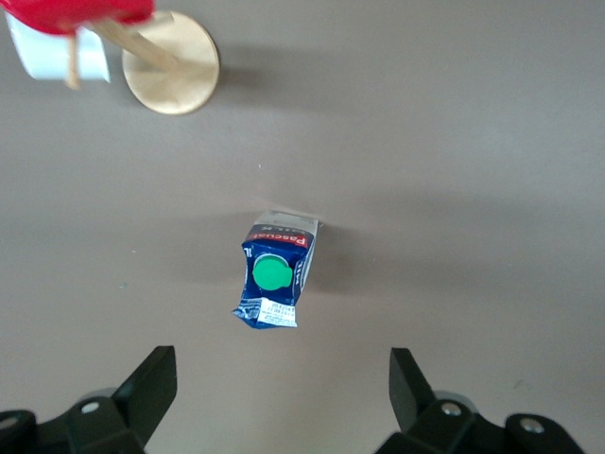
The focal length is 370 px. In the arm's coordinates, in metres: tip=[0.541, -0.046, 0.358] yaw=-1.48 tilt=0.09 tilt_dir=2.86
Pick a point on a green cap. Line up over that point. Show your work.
Green cap: pixel (271, 273)
Where the gripper would land: (300, 264)
Gap right in the picture ≈ -0.026 m
Gap up in the picture ≈ -0.006 m
Picture right, in the arm's axes = (cos(yaw), sin(yaw)) = (cos(-1.48), sin(-1.48)) = (0.091, -0.996)
Picture up, in the arm's axes = (-sin(yaw), cos(yaw)) = (0.996, 0.091)
Move = gap right · picture right + gap up · picture up = -0.026 · (0.091, -0.996) + (-0.006) · (0.996, 0.091) = (-0.008, 0.025) m
New position = tip + move = (0.541, -0.046) + (-0.008, 0.025) = (0.533, -0.021) m
Distance to move = √((-0.008)² + 0.025²) = 0.026 m
Lined up before the move (within 0.02 m)? 0.026 ≥ 0.02, so no
